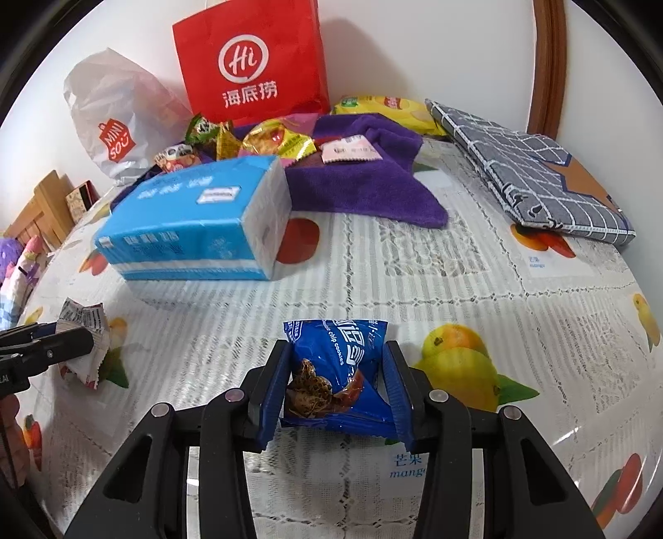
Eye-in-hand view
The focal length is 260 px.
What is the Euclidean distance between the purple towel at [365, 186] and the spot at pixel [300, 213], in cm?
Looks like 6.0 cm.

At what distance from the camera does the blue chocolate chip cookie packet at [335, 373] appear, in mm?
Depth: 102 mm.

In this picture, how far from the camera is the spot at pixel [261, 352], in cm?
13.2 cm, roughly.

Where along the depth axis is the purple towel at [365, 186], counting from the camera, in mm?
Somewhere near 192 mm.

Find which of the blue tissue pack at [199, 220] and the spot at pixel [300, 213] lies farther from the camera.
That would be the spot at pixel [300, 213].

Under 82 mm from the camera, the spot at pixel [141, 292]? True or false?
False

